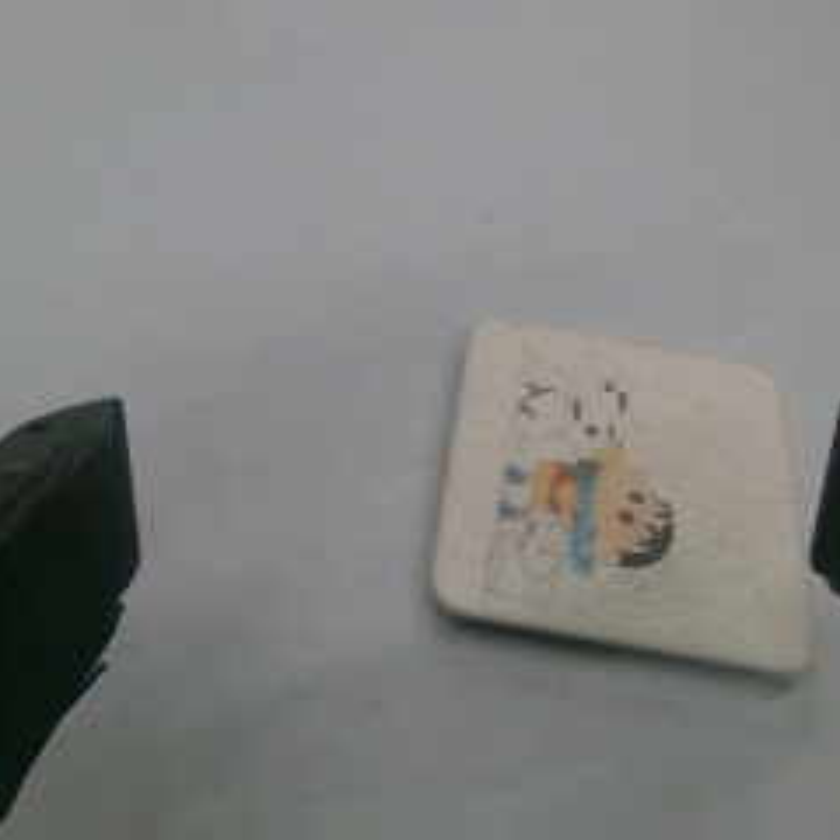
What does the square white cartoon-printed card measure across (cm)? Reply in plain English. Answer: Approximately 5.8 cm.
